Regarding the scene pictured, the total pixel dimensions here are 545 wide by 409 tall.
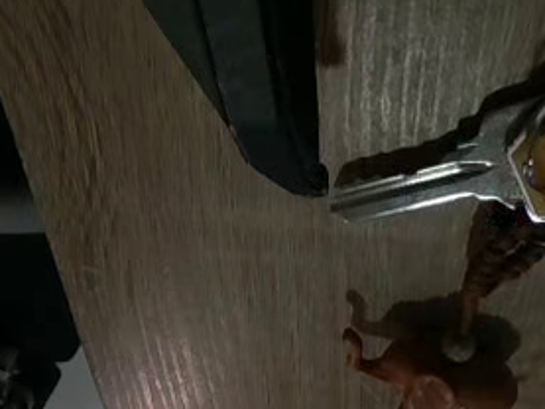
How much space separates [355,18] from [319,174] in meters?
0.026

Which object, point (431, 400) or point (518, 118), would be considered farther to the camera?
point (431, 400)

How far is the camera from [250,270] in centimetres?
16.0

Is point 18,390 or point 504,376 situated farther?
point 18,390

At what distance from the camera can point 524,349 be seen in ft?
0.533

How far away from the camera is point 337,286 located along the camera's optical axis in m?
0.159

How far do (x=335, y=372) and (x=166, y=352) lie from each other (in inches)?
1.54

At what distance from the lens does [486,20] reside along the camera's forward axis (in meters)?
0.116

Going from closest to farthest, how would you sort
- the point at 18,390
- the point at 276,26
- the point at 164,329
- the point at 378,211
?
the point at 276,26
the point at 378,211
the point at 164,329
the point at 18,390

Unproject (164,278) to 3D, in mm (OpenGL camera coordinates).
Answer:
(-22, -16, -166)

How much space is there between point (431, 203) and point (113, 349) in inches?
3.43

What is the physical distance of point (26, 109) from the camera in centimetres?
14.3

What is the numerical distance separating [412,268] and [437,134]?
3.3 centimetres

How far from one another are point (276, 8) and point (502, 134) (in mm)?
56

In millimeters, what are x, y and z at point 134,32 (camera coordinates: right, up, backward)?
(-21, 27, -130)

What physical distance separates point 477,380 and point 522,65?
2.64 inches

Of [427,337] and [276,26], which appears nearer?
[276,26]

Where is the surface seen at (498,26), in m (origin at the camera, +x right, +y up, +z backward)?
(0.034, 0.027, -0.116)

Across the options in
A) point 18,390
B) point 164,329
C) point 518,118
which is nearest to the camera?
point 518,118

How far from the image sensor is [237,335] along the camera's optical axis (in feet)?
0.572

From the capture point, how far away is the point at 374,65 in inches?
4.90

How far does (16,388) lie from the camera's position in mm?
1279

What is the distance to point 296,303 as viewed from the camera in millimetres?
165
